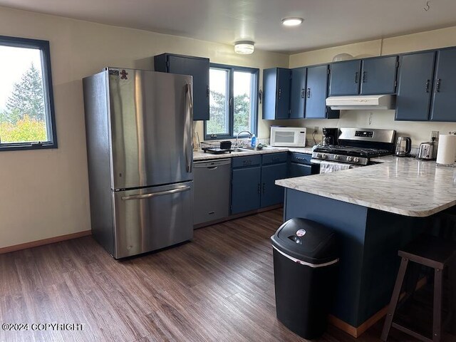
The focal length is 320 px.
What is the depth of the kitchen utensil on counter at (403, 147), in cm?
381.8
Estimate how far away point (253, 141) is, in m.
4.793
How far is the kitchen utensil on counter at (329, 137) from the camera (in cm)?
450.4
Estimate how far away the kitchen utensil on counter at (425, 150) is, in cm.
349.2
